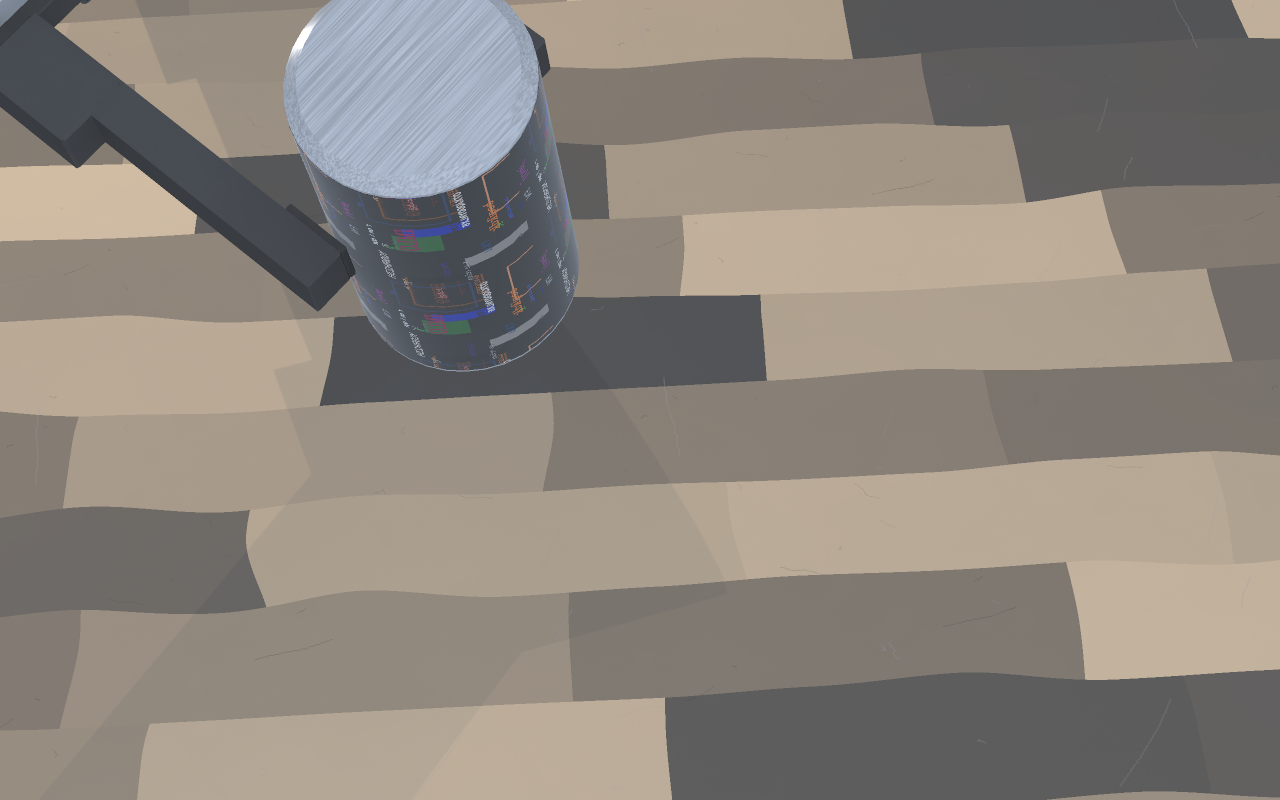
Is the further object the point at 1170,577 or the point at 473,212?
the point at 1170,577

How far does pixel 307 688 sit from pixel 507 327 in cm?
16.1

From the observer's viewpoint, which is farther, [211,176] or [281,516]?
[281,516]

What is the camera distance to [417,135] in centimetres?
67.8

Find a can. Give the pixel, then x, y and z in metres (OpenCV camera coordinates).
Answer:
(437, 173), at (-0.051, -0.057, 0.674)

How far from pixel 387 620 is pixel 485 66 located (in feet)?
0.82

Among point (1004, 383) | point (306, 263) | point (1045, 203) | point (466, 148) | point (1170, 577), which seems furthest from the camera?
point (1045, 203)

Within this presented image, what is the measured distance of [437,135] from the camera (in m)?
0.68

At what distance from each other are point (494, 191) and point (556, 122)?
38.0 centimetres

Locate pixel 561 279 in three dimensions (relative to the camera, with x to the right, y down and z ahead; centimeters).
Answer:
(-2.2, -3.4, 76.8)

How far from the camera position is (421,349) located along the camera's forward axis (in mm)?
771

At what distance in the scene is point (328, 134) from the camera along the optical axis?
26.76 inches

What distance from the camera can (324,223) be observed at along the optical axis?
1.02m

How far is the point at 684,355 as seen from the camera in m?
0.96

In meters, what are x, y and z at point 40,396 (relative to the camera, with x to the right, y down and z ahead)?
(-0.213, -0.001, 0.956)

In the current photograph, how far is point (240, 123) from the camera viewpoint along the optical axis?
107.0cm

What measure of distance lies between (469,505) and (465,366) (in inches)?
5.57

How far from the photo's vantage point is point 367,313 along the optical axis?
0.78 m
